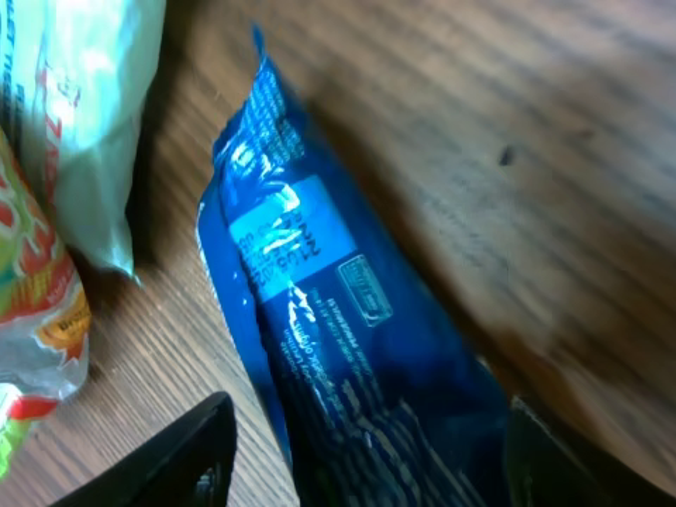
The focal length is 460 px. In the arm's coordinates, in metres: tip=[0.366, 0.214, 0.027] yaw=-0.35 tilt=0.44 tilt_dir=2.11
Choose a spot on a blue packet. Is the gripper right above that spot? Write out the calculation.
Blue packet: at (382, 400)
Where the gripper would land: (366, 419)
Offset right in the picture ≈ 0.003 m
Offset up in the picture ≈ 0.004 m
Picture right, in the arm's axes = (cos(yaw), sin(yaw)) = (cos(-0.35), sin(-0.35)) = (0.939, -0.343)
Picture up, in the arm's axes = (-sin(yaw), cos(yaw)) = (0.343, 0.939)
Move = offset right × picture right + offset up × picture up = 0.003 × (0.939, -0.343) + 0.004 × (0.343, 0.939) = (0.004, 0.003) m
Target = tip + move = (0.366, 0.214) + (0.004, 0.003) = (0.370, 0.217) m
Length of the move = √(0.004² + 0.003²) = 0.005 m
Lined up (within 0.02 m)? 0.005 < 0.02, so yes
